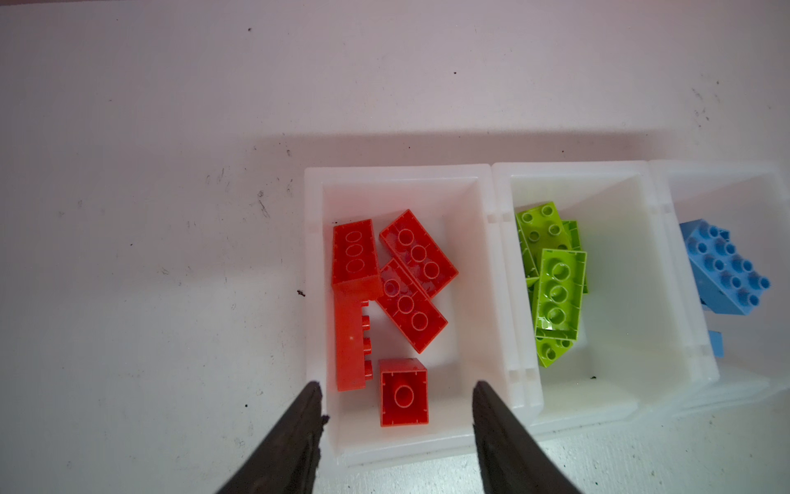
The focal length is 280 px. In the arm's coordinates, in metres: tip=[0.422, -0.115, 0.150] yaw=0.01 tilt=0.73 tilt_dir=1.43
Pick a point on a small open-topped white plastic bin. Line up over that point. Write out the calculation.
Small open-topped white plastic bin: pixel (637, 362)
Going straight down, the gripper lands at: (373, 353)
Offset right in the image ≈ 0.194 m
Offset up in the image ≈ -0.006 m
Image right, in the arm's axes = (cos(yaw), sin(yaw)) = (cos(0.01), sin(0.01)) = (1.000, 0.010)
Image up, in the arm's axes = (-sin(yaw), cos(yaw)) = (-0.010, 1.000)
Move = offset right × image right + offset up × image up = 0.194 × (1.000, 0.010) + (-0.006) × (-0.010, 1.000) = (0.194, -0.004) m
New position = tip + move = (0.422, -0.115) + (0.194, -0.004) = (0.616, -0.119) m
Distance to move = √(0.194² + (-0.004)²) = 0.194 m
Lined up before moving (within 0.02 m)? 0.194 ≥ 0.02, so no
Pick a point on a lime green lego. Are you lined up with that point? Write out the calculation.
Lime green lego: pixel (552, 348)
Going straight down, the gripper lands at: (373, 353)
Offset right in the image ≈ 0.141 m
Offset up in the image ≈ 0.003 m
Image right, in the arm's axes = (cos(yaw), sin(yaw)) = (cos(0.01), sin(0.01)) = (1.000, 0.010)
Image up, in the arm's axes = (-sin(yaw), cos(yaw)) = (-0.010, 1.000)
Move = offset right × image right + offset up × image up = 0.141 × (1.000, 0.010) + 0.003 × (-0.010, 1.000) = (0.141, 0.004) m
New position = tip + move = (0.422, -0.115) + (0.141, 0.004) = (0.563, -0.111) m
Distance to move = √(0.141² + 0.004²) = 0.141 m
Lined up (within 0.02 m)? 0.141 ≥ 0.02, so no
